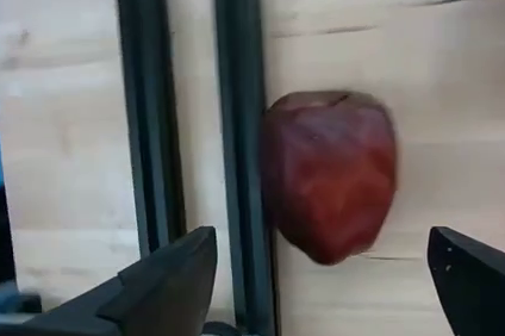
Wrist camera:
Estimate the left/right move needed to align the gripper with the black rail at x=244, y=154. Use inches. 1.4 inches to the left
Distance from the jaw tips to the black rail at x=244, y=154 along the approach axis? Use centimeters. Roughly 10.2 centimeters
